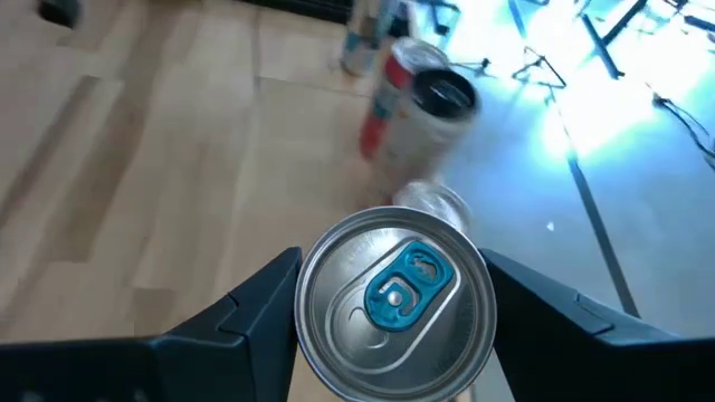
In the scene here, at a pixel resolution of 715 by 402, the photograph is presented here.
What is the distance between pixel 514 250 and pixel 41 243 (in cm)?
154.2

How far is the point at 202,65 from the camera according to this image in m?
0.489

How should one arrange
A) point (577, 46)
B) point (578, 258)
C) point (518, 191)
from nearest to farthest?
1. point (578, 258)
2. point (518, 191)
3. point (577, 46)

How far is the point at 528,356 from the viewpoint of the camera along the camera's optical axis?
0.249 feet

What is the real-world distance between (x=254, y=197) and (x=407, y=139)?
170 millimetres

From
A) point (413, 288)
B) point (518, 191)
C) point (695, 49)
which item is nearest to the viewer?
point (413, 288)

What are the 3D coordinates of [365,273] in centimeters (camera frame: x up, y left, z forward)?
(-1.9, -0.1, 9.8)

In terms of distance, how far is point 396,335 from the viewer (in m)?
0.093

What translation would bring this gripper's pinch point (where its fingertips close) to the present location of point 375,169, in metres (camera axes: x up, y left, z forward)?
(0.047, -0.001, 0.210)

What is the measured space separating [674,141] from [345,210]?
2847mm

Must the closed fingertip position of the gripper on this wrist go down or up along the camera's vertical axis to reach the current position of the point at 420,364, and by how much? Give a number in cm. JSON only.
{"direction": "down", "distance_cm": 2.2}

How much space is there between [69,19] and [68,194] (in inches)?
6.44

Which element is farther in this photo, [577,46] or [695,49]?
[695,49]

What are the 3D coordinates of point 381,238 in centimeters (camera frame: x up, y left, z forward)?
(-1.0, -0.5, 10.2)

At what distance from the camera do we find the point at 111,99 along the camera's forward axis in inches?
16.66

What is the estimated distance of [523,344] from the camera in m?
0.078

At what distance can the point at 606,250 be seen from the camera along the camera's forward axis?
5.507ft

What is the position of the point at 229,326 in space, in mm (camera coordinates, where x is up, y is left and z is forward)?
(-21, 23, 61)

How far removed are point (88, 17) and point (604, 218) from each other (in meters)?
2.069

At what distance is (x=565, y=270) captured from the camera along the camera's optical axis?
155.4 cm

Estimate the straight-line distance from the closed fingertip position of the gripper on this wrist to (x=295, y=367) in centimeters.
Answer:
22.1

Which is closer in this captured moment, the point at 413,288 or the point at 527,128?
the point at 413,288

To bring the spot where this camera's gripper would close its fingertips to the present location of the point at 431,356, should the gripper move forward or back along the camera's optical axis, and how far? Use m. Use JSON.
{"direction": "back", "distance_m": 0.018}

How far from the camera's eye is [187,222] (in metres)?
0.371

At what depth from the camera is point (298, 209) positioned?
361mm

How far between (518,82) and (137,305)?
2404 millimetres
